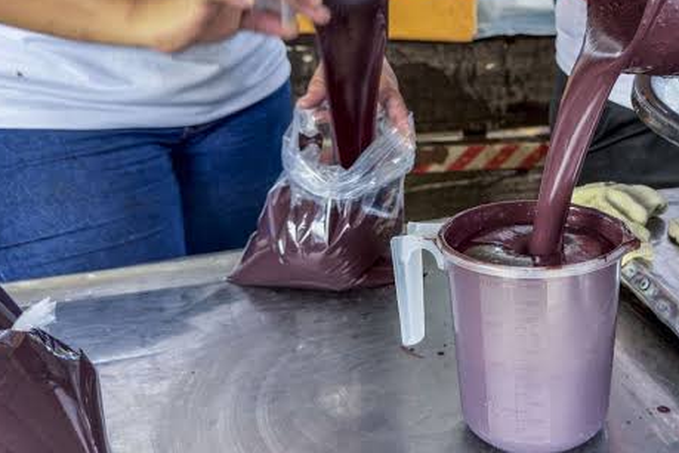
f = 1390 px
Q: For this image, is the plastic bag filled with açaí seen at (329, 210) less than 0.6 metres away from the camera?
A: No.
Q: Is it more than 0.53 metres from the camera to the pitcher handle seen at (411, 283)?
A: Yes.
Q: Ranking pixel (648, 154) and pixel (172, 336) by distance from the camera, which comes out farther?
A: Pixel (648, 154).
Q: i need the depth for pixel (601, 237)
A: 1.13 metres.
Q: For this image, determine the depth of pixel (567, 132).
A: 1.10 metres.
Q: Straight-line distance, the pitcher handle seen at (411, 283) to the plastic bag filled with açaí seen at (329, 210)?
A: 0.22 metres.
